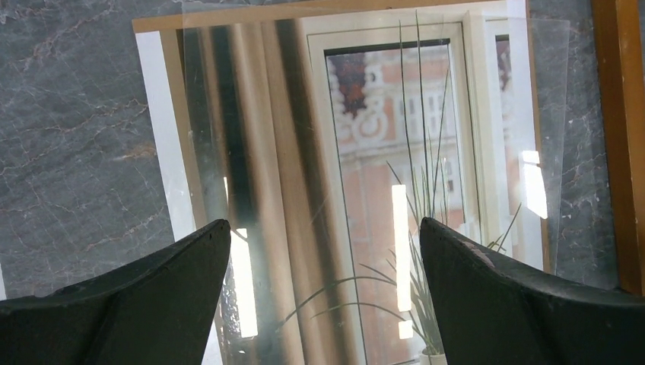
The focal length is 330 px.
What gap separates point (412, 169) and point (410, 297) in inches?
4.24

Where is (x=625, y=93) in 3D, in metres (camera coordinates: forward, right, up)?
(0.268, 0.245, 0.074)

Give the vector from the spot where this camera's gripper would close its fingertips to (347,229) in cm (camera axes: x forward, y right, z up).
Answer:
(11.2, 1.8, -1.8)

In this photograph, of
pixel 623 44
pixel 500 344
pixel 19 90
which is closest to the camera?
pixel 500 344

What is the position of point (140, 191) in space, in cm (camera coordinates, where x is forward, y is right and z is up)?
(23.9, -13.7, -0.6)

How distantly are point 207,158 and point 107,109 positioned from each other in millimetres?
76

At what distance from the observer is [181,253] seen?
3.92 inches

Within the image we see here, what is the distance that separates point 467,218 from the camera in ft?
0.907

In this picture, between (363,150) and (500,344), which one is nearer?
(500,344)

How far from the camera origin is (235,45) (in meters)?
0.238

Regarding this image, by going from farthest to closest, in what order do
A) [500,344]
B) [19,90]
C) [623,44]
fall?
[623,44], [19,90], [500,344]

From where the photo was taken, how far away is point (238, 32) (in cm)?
23.8

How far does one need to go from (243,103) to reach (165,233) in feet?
0.370

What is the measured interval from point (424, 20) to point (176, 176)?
0.223m

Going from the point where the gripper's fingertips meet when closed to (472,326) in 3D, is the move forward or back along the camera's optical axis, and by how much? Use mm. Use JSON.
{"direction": "back", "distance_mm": 54}

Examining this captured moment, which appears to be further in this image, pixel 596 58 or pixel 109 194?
pixel 596 58

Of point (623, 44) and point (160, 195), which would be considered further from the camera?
point (623, 44)

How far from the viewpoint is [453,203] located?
273mm

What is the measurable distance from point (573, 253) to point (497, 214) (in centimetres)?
8.9

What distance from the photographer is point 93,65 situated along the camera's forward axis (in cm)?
22.7

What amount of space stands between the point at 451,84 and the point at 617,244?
220mm

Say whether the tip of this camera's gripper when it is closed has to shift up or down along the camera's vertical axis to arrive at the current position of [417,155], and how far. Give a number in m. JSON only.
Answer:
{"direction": "up", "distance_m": 0.041}

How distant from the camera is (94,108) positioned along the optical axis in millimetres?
230

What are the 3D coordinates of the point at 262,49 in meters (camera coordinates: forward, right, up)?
(0.241, -0.048, 0.098)

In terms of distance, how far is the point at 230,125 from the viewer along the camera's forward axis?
0.796 feet

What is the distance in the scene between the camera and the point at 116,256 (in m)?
0.241

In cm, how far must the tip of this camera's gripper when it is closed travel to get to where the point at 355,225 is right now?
11.6
